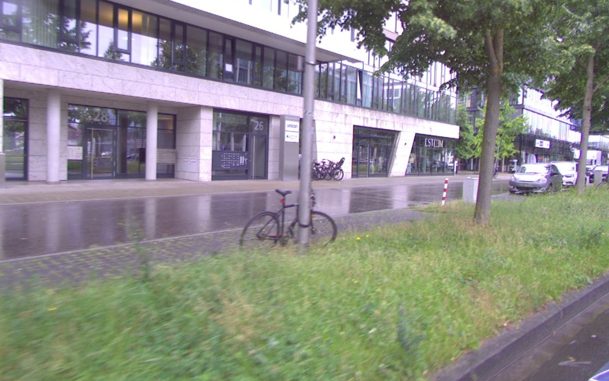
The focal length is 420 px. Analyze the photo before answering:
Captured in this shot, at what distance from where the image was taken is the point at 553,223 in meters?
8.47

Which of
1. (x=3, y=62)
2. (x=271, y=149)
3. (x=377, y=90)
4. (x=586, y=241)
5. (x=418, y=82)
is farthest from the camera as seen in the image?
(x=418, y=82)

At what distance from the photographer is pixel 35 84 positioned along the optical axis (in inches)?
554

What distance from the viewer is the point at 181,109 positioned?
20.2m

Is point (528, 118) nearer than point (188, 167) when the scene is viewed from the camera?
No

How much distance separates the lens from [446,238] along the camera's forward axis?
6.91m

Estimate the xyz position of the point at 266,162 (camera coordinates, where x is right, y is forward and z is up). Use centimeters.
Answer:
(-210, 2292, 147)

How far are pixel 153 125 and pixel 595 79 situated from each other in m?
18.0

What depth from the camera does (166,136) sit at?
2128 centimetres

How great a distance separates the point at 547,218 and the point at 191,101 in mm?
14326

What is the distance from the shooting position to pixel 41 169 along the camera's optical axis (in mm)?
15863

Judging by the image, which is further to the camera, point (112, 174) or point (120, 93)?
point (112, 174)

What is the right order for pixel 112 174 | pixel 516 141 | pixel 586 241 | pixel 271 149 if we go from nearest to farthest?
pixel 586 241 < pixel 112 174 < pixel 271 149 < pixel 516 141

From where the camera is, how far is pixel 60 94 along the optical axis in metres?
16.2

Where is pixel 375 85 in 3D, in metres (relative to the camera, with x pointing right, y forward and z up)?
(4.87, 30.02, 7.04)

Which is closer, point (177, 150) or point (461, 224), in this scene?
point (461, 224)

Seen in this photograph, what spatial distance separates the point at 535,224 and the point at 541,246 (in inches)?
91.5

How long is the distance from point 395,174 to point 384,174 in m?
1.21

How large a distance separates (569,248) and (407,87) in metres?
28.7

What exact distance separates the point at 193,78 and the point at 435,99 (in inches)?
973

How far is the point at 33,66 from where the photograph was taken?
13500 millimetres

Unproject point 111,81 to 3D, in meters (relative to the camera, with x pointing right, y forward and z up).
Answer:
(-7.44, 15.61, 4.03)

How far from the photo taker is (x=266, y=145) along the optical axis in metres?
22.9
